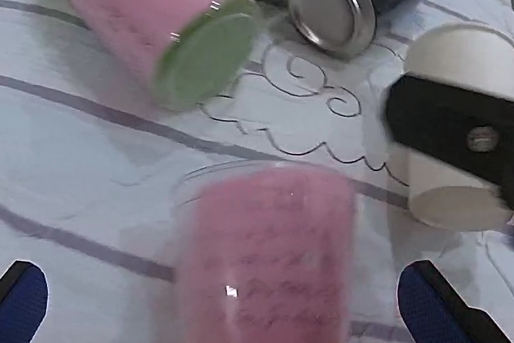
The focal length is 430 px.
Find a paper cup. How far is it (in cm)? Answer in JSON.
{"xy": [476, 56], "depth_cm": 16.8}
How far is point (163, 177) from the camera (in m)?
0.194
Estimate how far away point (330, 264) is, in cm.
12.3
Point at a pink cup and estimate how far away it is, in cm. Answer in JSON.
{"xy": [261, 275], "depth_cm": 12.0}
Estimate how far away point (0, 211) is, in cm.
17.4
